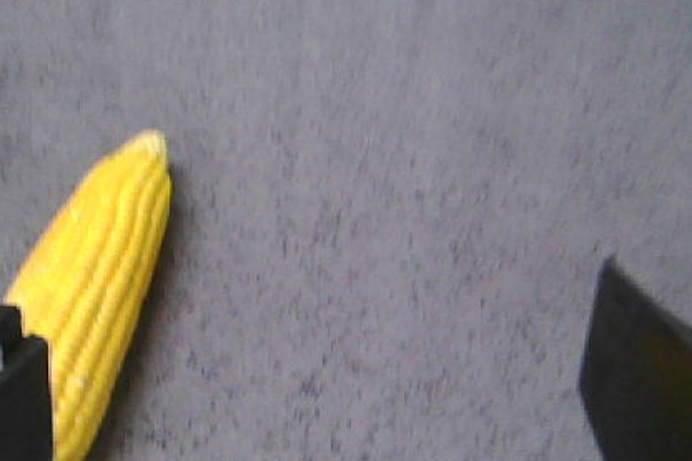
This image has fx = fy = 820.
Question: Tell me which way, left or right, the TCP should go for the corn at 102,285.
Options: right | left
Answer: left

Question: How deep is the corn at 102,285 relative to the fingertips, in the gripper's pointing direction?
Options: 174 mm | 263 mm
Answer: 174 mm

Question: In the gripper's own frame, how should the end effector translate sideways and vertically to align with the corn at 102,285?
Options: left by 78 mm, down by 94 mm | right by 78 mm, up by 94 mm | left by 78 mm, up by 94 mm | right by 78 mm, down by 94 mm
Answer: left by 78 mm, down by 94 mm

